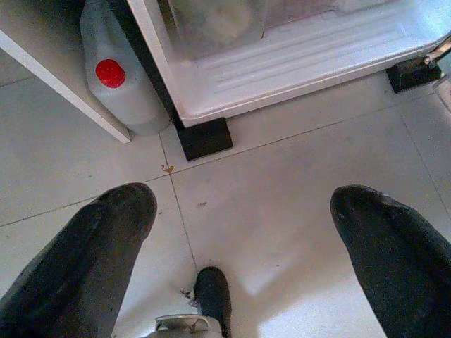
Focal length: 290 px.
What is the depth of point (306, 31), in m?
0.643
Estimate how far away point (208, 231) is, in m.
0.655
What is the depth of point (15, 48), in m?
0.327
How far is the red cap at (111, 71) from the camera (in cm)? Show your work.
Real span ≈ 4.0 cm
Edge pixels: (101, 82), (118, 64)
Apparent span = √((118 - 101)² + (82 - 64)²) = 25 px
Depth = focal length × real span / apparent span = 290 × 4.0 / 25 = 46.4 cm
